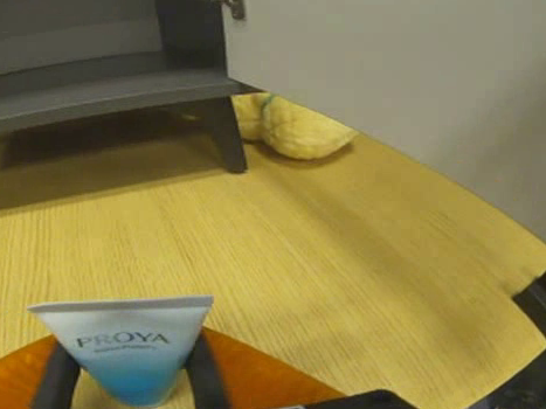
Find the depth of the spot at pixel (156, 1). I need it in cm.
61.2 cm.

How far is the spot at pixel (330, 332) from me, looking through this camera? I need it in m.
0.275 m.

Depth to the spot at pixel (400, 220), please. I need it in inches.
16.2 in.

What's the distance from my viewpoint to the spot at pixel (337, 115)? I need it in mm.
321 mm.

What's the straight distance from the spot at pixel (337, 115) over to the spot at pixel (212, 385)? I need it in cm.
27.3 cm.

